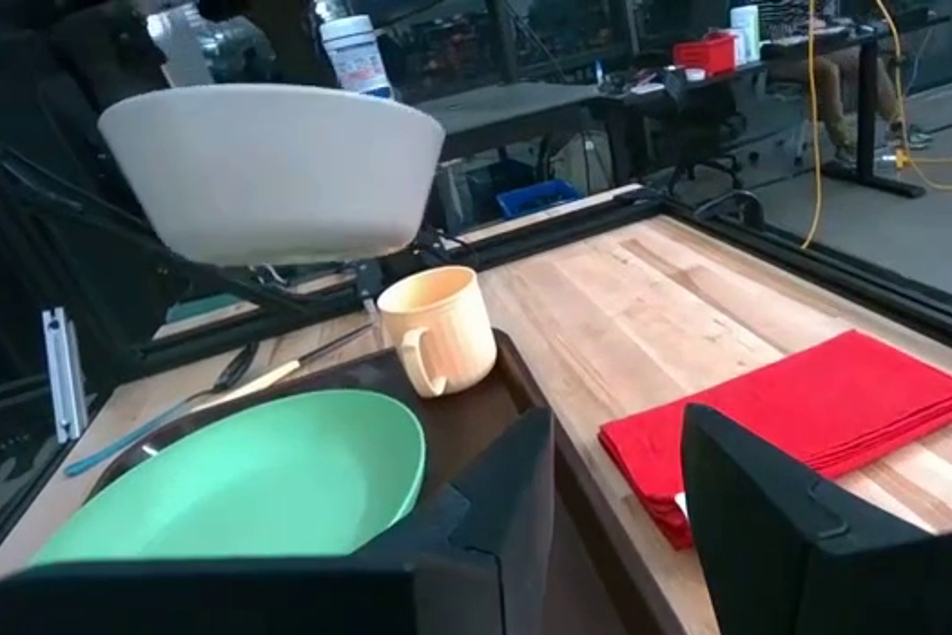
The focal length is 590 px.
**Question:** How about the tan mug, does it exceed 6 centimetres across? True or false?
**Answer:** true

**Question:** Depth estimate for the tan mug, please. Measure in cm. Round it. Spell it out.
**Answer:** forty-seven centimetres

